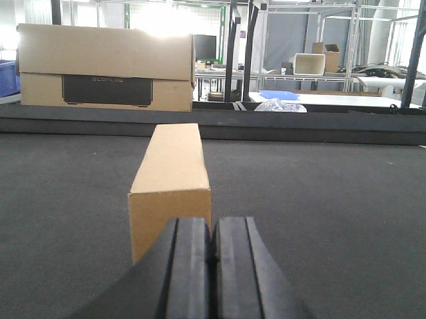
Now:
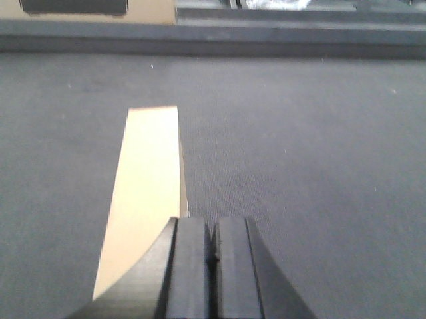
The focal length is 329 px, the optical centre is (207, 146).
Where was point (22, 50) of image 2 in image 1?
[56, 133]
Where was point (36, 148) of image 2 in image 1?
[61, 189]
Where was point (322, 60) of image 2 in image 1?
[321, 143]
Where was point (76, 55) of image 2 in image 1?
[102, 136]
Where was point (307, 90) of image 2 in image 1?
[309, 160]
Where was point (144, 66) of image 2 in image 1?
hidden
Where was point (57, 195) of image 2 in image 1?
[77, 218]
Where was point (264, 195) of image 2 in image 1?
[275, 223]
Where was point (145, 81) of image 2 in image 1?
hidden
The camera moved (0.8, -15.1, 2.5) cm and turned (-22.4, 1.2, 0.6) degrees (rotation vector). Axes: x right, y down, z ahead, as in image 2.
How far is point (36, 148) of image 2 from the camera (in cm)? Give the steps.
Same point in image 1: (61, 189)
Lens distortion: small
With the camera's turn undone = (61, 189) rotated by (22.4, -1.2, -0.6) degrees = (49, 60)
Disparity in y = 60 - 148 = -88 px
Pixels from centre = 60 - 146 = -86 px
Depth = (focal length · move down - pixels from centre · move ahead) / disparity = (329 · (-15.1) - (-86) · 2.5) / (-88) = (-4967.9 - (-215)) / (-88) = -4752.9 / (-88) = 54.0 cm
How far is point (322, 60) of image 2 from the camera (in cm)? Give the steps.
Same point in image 1: (321, 143)
Lens distortion: small
With the camera's turn undone = (321, 143) rotated by (22.4, -1.2, -0.6) degrees = (322, 6)
Disparity in y = 6 - 60 = -54 px
Pixels from centre = 6 - 146 = -140 px
Depth = (focal length · move down - pixels from centre · move ahead) / disparity = (329 · (-15.1) - (-140) · 2.5) / (-54) = (-4967.9 - (-350)) / (-54) = -4617.9 / (-54) = 85.5 cm
